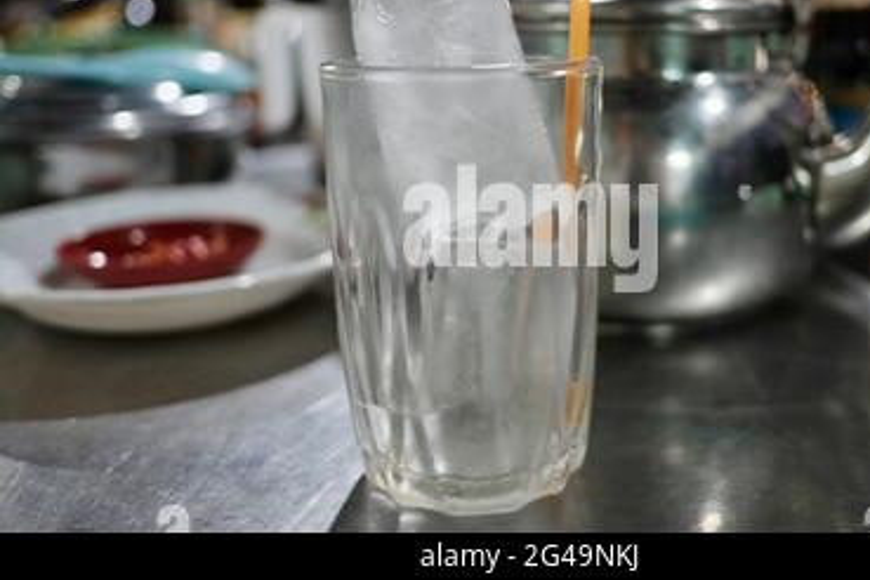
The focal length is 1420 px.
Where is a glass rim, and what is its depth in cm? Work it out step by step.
Pixel: (472, 69)
Opposite edges: (321, 71), (600, 67)
Apparent span = √((600 - 321)² + (71 - 67)²) = 279 px
True span ≈ 8.0 cm
Depth = focal length × true span / apparent span = 1420 × 8.0 / 279 = 40.7 cm
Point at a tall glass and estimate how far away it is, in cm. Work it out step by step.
Pixel: (458, 321)
Opposite edges: (444, 71), (482, 510)
Apparent span = √((482 - 444)² + (510 - 71)²) = 441 px
True span ≈ 13.1 cm
Depth = focal length × true span / apparent span = 1420 × 13.1 / 441 = 42.2 cm
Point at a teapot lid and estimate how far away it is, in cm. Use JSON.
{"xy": [658, 1], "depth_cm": 50.7}
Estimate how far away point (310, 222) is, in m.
0.643
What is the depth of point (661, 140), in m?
0.514
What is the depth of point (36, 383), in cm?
51.3
